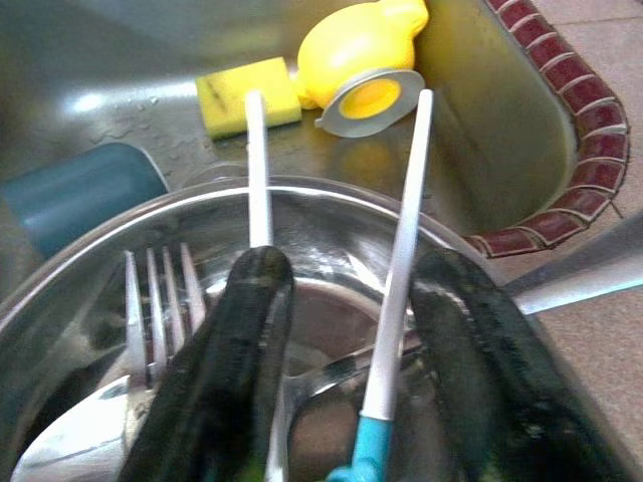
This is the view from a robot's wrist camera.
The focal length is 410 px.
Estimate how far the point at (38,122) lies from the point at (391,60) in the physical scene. My estimate is 0.322 m.
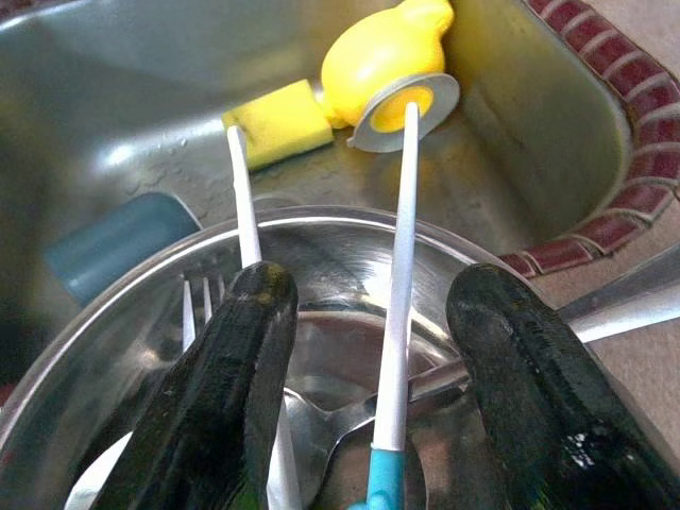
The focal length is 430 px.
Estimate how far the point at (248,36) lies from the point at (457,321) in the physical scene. My estimate is 0.358 m.
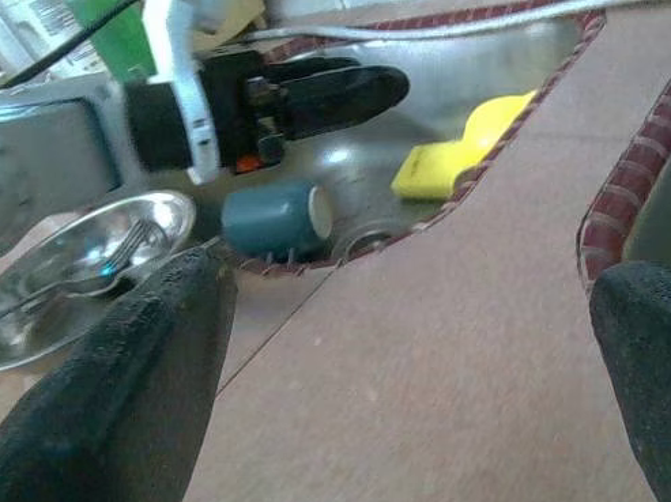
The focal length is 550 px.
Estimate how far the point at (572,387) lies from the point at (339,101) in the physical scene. My estimate is 0.181 m.
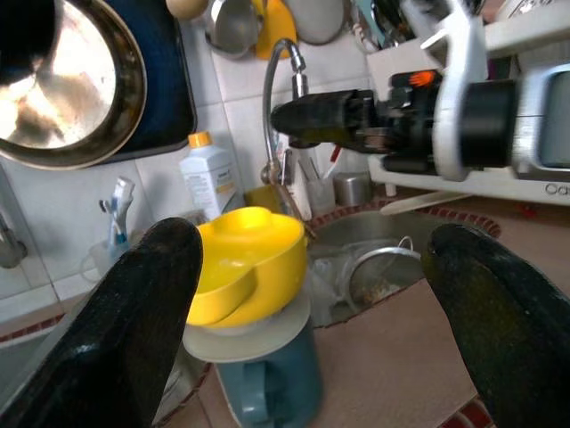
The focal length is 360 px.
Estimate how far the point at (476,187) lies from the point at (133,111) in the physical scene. My estimate is 0.589 m.
